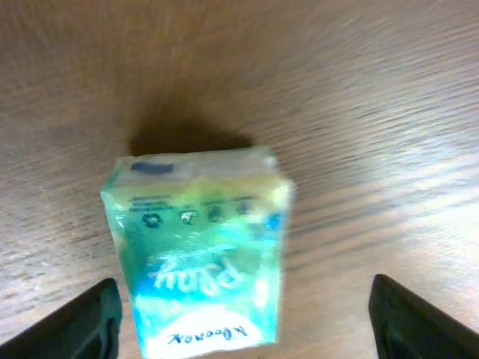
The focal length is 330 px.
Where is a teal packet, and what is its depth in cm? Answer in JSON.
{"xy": [199, 203], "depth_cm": 8.6}
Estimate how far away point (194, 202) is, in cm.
8.6
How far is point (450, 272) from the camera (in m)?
0.170
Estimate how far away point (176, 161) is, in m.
0.099
